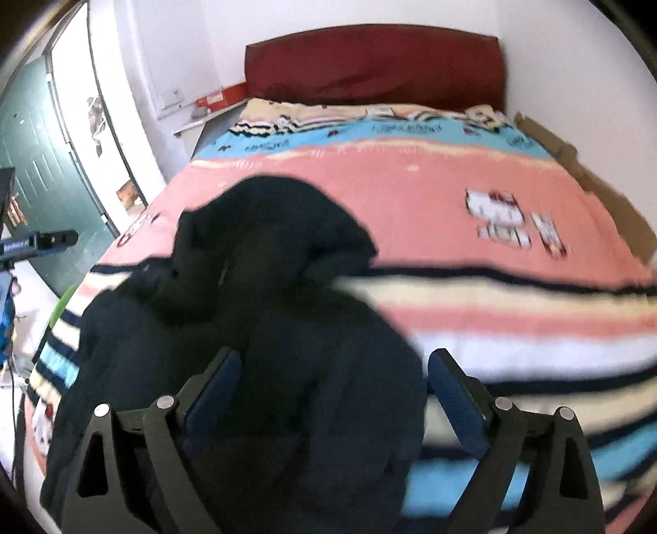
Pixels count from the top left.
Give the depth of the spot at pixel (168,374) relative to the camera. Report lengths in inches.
Maybe 8.5 in.
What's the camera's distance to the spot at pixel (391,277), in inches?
Roughly 14.5 in.
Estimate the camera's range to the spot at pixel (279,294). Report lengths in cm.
The spot at pixel (279,294) sits about 32.9 cm away.
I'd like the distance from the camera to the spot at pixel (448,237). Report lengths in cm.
40.9 cm.
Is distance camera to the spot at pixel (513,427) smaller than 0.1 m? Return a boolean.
True
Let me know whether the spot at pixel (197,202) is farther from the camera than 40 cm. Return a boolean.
True
